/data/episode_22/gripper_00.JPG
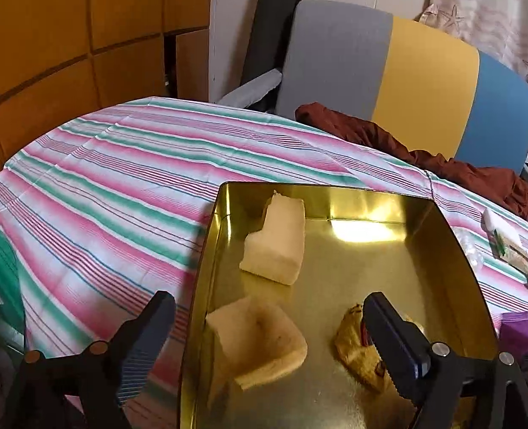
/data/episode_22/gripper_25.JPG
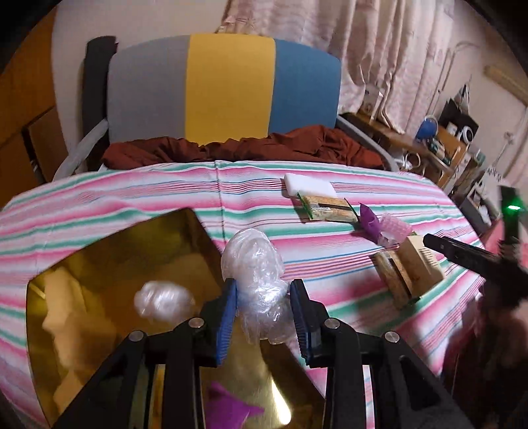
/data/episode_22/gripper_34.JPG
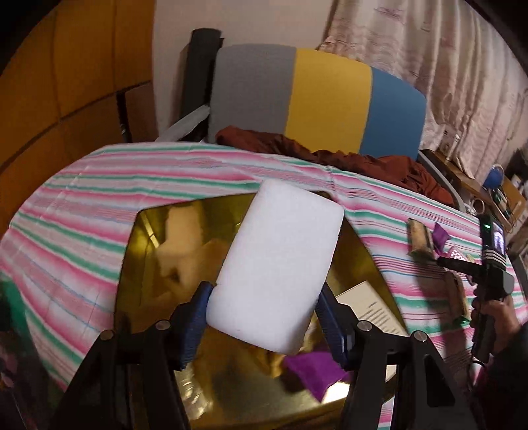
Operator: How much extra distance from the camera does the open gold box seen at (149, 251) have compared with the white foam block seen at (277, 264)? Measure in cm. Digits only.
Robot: 14.6
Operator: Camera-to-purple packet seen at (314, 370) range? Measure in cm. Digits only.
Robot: 13.7
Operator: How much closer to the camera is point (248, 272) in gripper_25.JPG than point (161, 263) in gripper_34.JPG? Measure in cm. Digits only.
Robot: 9.5
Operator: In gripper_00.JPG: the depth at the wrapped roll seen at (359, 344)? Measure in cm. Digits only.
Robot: 17.8
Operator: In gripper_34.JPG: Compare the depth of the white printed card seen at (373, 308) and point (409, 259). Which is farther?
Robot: point (409, 259)
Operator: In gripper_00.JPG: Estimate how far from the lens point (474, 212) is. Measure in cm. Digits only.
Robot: 37.4
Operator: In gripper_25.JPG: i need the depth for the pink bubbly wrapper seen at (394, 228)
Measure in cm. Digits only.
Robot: 31.8
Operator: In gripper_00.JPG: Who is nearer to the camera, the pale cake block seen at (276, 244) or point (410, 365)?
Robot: point (410, 365)
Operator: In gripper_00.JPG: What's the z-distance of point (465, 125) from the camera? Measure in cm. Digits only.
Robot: 74.6
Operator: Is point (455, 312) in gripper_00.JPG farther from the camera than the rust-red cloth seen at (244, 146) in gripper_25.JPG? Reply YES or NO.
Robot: NO
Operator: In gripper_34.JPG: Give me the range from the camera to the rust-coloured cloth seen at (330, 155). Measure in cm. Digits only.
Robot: 47.6
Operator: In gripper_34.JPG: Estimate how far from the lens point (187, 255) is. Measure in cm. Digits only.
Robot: 20.4
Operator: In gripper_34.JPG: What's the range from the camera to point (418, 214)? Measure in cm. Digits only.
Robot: 39.0
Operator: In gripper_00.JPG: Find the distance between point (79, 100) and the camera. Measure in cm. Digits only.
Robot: 61.5
